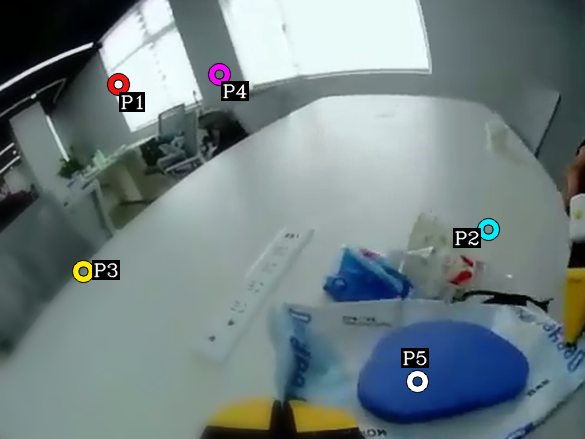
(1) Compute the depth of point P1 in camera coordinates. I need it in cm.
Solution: Depth: 309.6 centimetres.
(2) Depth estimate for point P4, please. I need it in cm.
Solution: I'd say 242.9 centimetres.
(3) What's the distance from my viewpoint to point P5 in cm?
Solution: I'd estimate 10.8 centimetres.
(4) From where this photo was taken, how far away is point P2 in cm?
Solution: Depth: 37.4 centimetres.
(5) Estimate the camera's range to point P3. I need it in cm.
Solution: 68.8 centimetres.
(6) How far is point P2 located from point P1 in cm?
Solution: 444.3 centimetres or so.
